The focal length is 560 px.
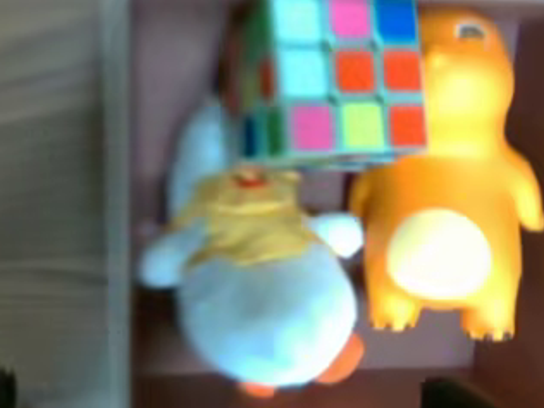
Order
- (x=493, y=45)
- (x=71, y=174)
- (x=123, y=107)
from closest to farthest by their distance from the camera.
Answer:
(x=123, y=107) < (x=493, y=45) < (x=71, y=174)

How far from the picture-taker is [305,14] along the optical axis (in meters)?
0.19

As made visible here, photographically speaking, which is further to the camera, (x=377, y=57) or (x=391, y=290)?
(x=391, y=290)

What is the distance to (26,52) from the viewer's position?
9.88 inches

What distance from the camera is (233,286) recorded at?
22.9 cm

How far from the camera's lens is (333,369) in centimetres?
28.6

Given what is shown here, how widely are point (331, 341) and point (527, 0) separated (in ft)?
0.48

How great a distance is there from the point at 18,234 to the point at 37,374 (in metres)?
0.08

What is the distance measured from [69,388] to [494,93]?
0.827ft

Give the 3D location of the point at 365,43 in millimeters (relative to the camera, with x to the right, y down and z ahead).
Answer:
(32, -56, 199)

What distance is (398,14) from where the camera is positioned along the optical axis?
20.2 cm

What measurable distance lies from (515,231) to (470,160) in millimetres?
37

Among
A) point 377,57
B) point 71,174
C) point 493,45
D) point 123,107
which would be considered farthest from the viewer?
point 71,174

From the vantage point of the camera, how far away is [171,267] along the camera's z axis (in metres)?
0.24

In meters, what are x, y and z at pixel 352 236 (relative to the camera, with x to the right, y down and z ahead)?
(0.036, 0.015, 0.261)

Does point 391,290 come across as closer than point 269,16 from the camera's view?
No

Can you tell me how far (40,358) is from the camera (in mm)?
287

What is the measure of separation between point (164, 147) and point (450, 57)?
0.440 ft

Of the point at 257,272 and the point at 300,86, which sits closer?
the point at 300,86

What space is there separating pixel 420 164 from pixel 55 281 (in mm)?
186

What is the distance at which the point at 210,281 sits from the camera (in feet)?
0.76

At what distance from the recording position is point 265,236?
0.23 m

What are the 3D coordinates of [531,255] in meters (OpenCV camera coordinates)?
(0.120, 0.024, 0.273)
